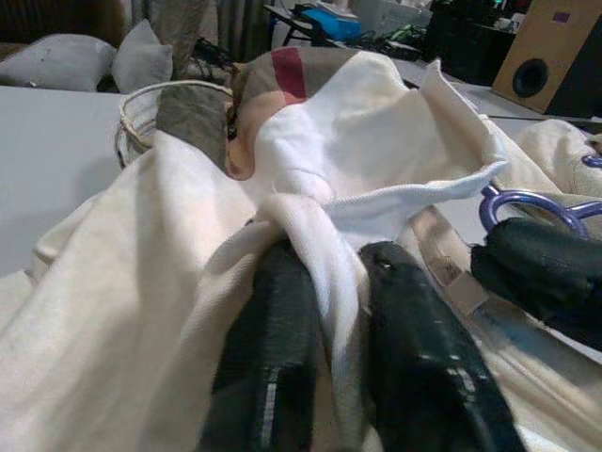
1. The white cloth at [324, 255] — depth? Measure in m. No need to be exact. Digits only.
0.07
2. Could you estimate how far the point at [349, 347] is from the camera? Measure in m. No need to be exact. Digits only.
0.07
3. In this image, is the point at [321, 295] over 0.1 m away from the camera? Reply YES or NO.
NO
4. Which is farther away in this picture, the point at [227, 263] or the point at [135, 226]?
point at [135, 226]
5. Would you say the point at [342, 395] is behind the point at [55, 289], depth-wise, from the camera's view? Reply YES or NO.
NO
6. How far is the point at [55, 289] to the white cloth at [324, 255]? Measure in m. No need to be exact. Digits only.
0.14
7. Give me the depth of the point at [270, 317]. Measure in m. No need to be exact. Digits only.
0.06
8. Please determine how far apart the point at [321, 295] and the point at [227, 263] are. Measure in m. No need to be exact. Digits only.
0.03
